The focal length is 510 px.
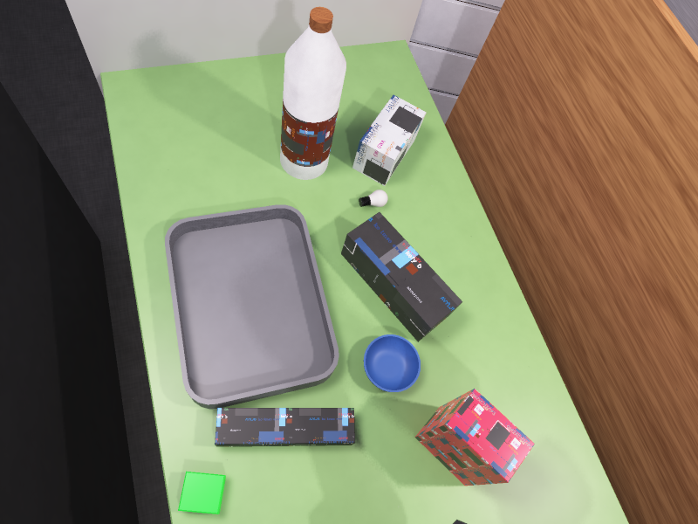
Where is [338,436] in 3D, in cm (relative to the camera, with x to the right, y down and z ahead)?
(-1.4, 24.1, 70.8)

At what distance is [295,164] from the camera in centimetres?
88.1

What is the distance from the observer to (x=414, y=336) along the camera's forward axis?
0.82 m

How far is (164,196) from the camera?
861mm

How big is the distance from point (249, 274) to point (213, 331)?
0.353 ft

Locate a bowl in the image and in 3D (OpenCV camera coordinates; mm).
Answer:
(392,363), at (67, 158, 795)

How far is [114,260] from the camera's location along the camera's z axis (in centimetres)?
147.6

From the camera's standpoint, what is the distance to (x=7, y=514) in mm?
606

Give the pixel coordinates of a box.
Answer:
(399, 276)

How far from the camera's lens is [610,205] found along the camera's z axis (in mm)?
957

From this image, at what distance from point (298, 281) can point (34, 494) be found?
0.47 metres

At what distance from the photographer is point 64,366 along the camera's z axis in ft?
3.04

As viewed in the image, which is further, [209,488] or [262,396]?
[262,396]

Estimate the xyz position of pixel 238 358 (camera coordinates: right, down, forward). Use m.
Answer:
(-0.165, 0.144, 0.764)

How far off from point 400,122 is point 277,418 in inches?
21.10

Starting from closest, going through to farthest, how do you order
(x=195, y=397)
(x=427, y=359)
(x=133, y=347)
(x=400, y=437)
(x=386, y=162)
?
1. (x=195, y=397)
2. (x=400, y=437)
3. (x=427, y=359)
4. (x=386, y=162)
5. (x=133, y=347)

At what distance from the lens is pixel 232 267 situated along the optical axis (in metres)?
0.82

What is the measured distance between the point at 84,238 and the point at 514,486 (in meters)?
1.14

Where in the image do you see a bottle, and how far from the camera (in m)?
[311,98], 0.732 m

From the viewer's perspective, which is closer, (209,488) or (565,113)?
(209,488)
